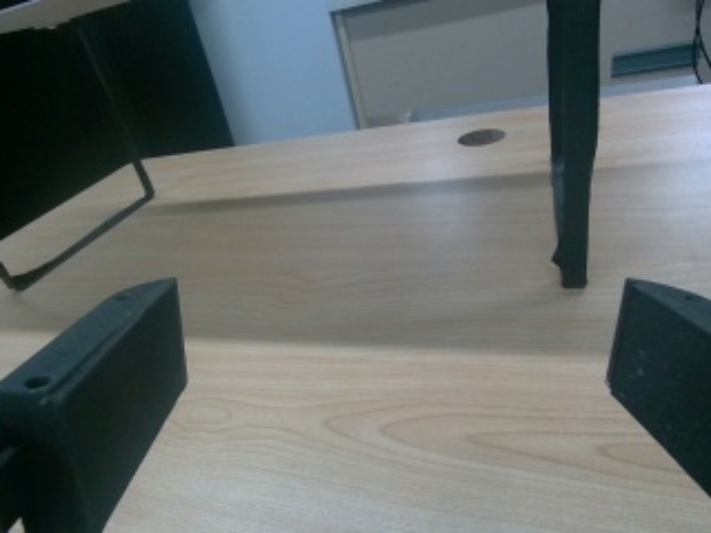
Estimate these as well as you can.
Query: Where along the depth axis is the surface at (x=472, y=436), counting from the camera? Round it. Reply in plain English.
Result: About 7 inches from the camera.
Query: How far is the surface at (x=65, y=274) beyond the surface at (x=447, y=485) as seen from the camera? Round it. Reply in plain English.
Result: Roughly 9 inches.
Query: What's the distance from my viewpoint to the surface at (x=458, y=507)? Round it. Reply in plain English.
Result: Roughly 6 inches from the viewpoint.
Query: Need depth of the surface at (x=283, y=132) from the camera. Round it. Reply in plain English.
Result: The surface at (x=283, y=132) sits about 76 inches away.
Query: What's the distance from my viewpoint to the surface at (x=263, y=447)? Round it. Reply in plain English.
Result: Somewhere near 8 inches.
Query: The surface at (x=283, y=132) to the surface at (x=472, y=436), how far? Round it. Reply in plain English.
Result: Estimated: 74 inches.
